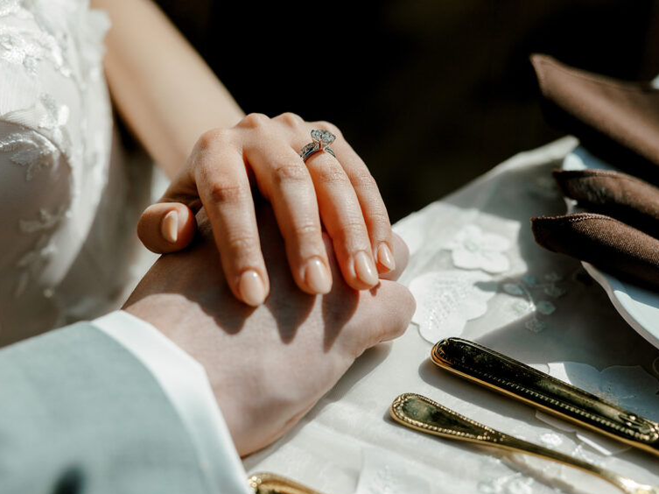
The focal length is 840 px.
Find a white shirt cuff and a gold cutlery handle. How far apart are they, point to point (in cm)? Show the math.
White shirt cuff: pixel (199, 426), depth ≈ 30.0 cm
Gold cutlery handle: pixel (542, 390), depth ≈ 34.5 cm
Offset across the image ≈ 13.6 cm
Depth offset = 34.5 - 30.0 = 4.5 cm
Distance = sqrt(offset across the image^2 + depth offset^2) = sqrt(13.6^2 + 4.5^2) = 14.3 cm
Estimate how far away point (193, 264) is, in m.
0.373
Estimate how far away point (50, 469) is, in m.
0.271
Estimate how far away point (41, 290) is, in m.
0.486
